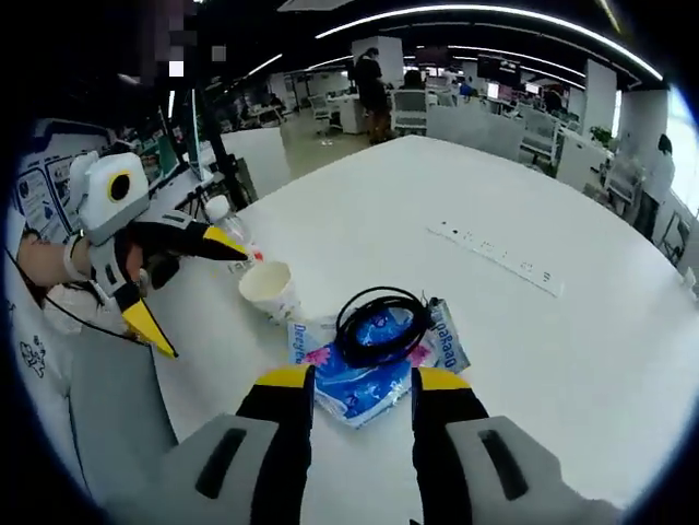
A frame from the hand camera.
Please tell me the depth of the packet at pixel (367, 382) as seen from the camera. Give it in cm. Leave out the unit.
=> 22.4
Tell me the distance between the camera and the power strip at pixel (497, 257). Give it in cm. Leave out the unit.
=> 36.0
Can you estimate how far the power strip at pixel (497, 257) is from the coil at pixel (380, 322)? Give it in cm. Leave out the unit.
=> 24.6
Which would the camera see as farther away: pixel (235, 195) or the coil at pixel (380, 322)?
=> pixel (235, 195)
Can you estimate how far pixel (226, 280) is from the packet at pixel (367, 382)? Give it in cm. Leave out the unit.
=> 33.3
At what distance from the camera does pixel (224, 277) appear? Give it in cm. Leave out the unit.
=> 40.2
Pixel (384, 106) farther than pixel (270, 143) by? Give it in cm. Leave out the unit.
=> 101.6
